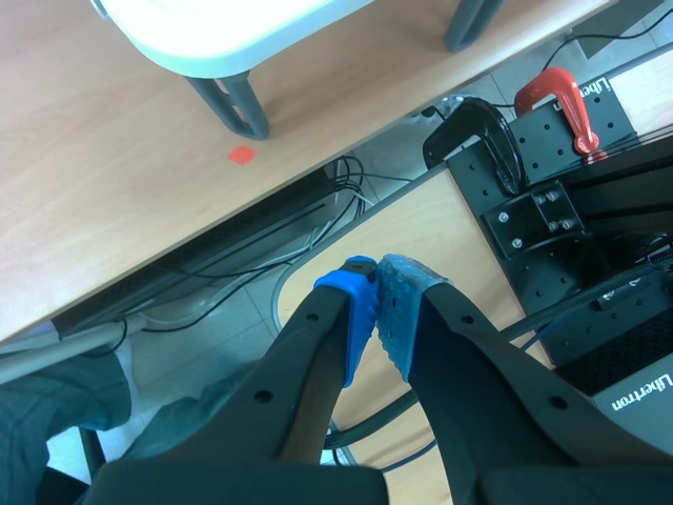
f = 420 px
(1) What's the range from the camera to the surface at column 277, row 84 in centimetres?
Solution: 44.9 cm
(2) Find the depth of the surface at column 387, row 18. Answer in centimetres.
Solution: 44.6 cm
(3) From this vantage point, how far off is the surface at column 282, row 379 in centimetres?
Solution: 7.2 cm
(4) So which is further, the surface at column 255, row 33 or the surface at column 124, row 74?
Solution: the surface at column 124, row 74
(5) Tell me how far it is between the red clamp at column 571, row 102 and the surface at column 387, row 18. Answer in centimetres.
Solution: 21.2 cm
